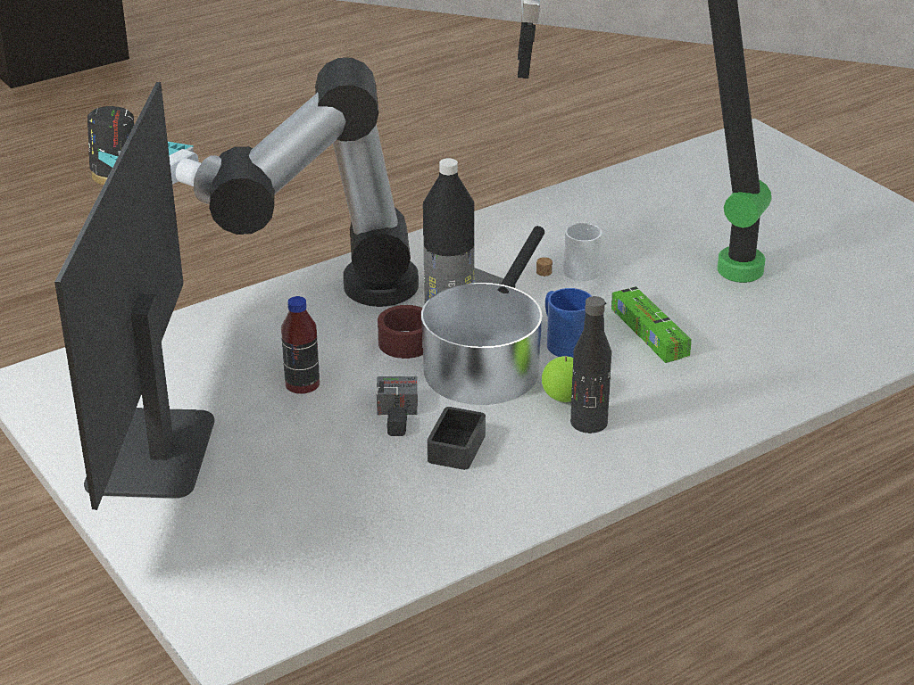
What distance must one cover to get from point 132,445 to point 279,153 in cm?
53.0

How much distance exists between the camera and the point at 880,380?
2.739 meters

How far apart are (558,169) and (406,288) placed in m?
2.341

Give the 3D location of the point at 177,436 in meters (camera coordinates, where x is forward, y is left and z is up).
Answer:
(2.597, 0.445, -0.150)

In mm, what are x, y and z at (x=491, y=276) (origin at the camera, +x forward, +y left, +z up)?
(3005, -63, 121)

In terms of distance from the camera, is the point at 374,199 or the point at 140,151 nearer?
the point at 140,151

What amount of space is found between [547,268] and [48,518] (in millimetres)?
1443

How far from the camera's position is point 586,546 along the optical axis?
3674mm

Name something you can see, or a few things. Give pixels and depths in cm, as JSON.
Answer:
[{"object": "mug", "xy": [582, 251], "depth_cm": 297.3}, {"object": "pot", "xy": [484, 326], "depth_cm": 282.7}]

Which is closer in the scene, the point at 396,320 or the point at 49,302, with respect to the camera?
the point at 396,320

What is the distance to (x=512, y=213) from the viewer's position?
322.1cm

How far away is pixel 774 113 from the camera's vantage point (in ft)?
18.142

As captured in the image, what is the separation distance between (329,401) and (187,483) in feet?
1.000

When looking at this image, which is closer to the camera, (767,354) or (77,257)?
(77,257)

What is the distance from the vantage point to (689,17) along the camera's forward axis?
5.987 meters

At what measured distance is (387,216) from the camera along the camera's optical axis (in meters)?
2.875

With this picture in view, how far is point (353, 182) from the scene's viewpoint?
111.27 inches

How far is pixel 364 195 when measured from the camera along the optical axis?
2837mm
